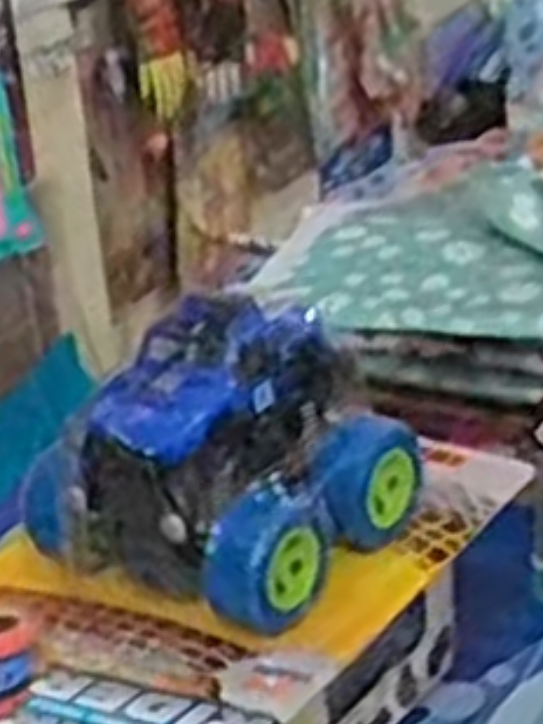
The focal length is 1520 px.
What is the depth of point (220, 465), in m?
0.420
